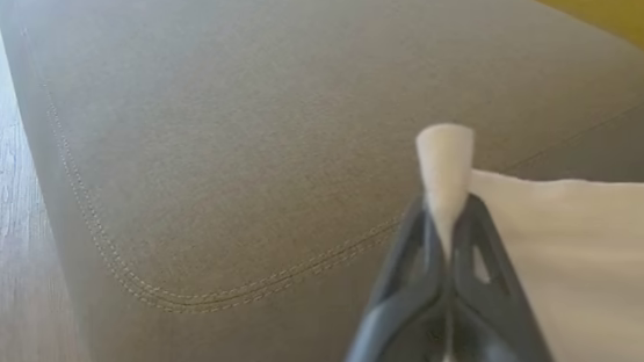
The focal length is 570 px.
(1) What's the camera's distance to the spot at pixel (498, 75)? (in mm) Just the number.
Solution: 485
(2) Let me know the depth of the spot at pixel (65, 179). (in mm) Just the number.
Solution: 483
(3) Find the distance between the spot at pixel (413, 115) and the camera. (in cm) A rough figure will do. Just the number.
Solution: 44
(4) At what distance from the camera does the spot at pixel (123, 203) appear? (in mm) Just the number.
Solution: 425
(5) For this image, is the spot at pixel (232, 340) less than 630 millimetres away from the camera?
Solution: yes
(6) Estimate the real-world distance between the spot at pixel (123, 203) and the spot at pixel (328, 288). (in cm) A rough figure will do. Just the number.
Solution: 16
